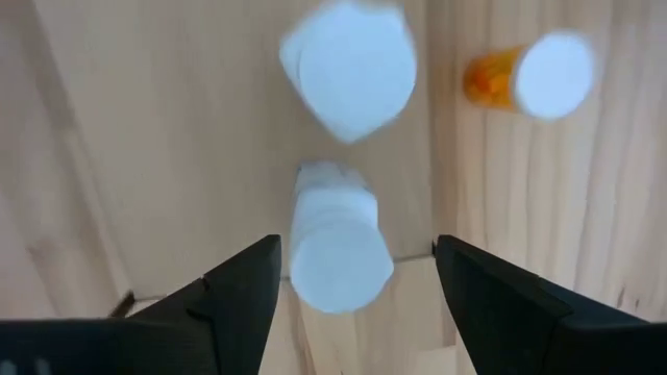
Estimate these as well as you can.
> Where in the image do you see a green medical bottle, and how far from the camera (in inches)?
no green medical bottle in this image
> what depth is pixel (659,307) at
13.2 inches
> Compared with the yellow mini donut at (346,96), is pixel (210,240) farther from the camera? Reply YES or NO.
yellow mini donut not visible
